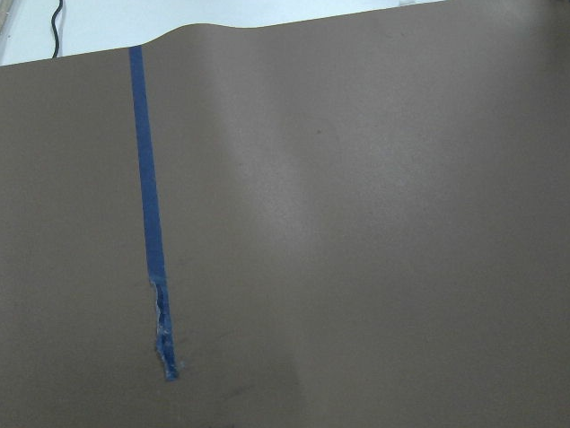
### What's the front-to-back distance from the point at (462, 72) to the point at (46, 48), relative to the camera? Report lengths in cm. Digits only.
15.6

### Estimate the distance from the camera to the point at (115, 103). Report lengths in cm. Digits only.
30.9

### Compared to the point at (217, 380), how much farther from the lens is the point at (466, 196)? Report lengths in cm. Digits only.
5.4

